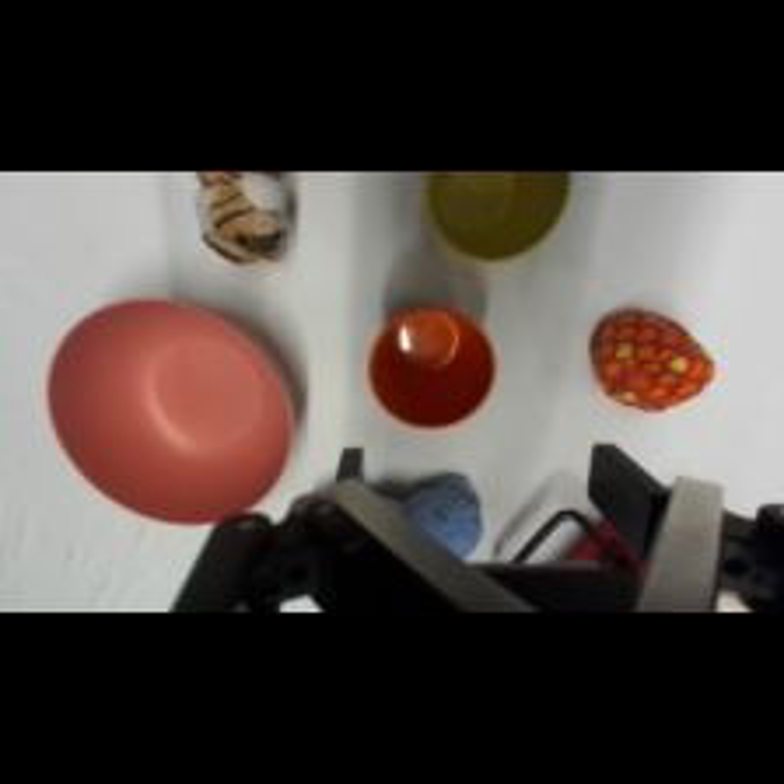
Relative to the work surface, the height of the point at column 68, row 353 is 0.056 m.
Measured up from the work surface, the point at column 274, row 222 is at 0.048 m.
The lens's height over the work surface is 0.326 m.
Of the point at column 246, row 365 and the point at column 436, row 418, the point at column 246, row 365 is lower.
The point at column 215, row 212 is 0.051 m above the work surface.
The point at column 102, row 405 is 0.033 m above the work surface.
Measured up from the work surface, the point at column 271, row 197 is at 0.046 m.
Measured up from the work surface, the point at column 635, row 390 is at 0.039 m.
